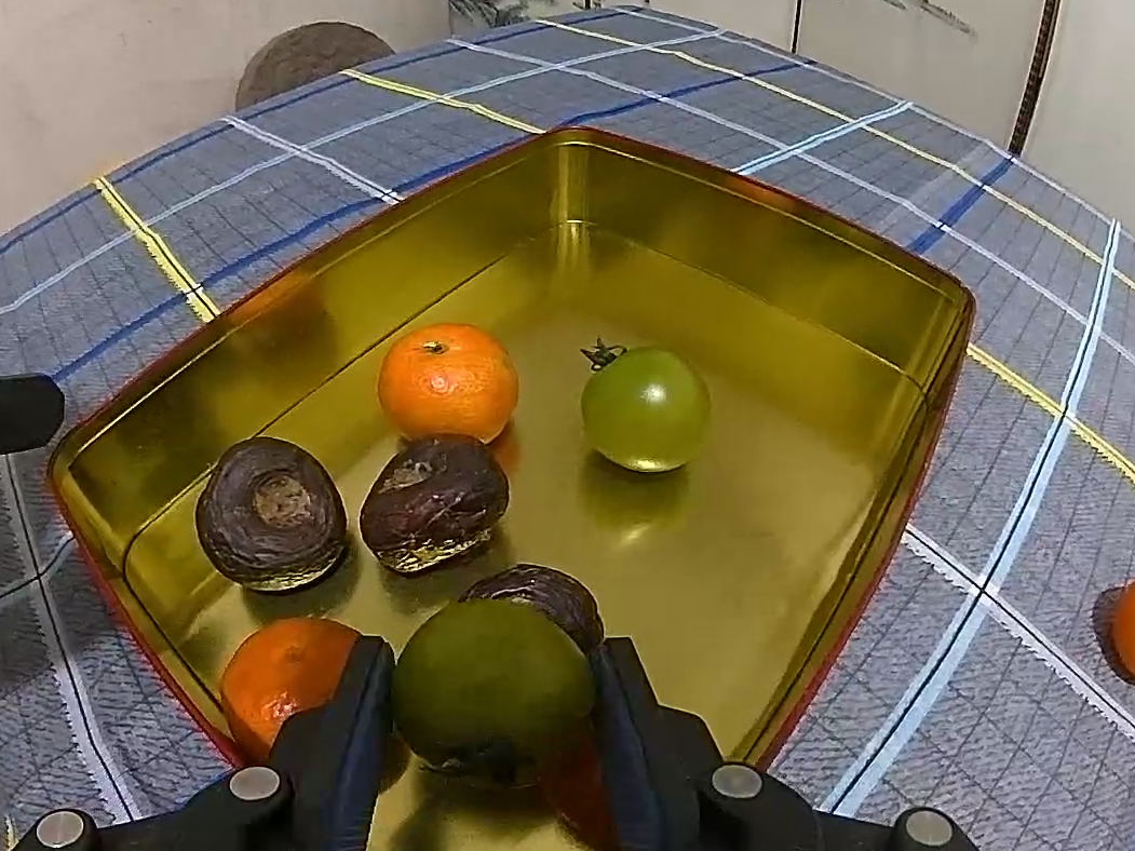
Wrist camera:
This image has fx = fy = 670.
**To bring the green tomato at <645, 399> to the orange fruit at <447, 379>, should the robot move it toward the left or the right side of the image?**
left

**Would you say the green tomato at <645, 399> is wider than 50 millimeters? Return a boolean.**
False

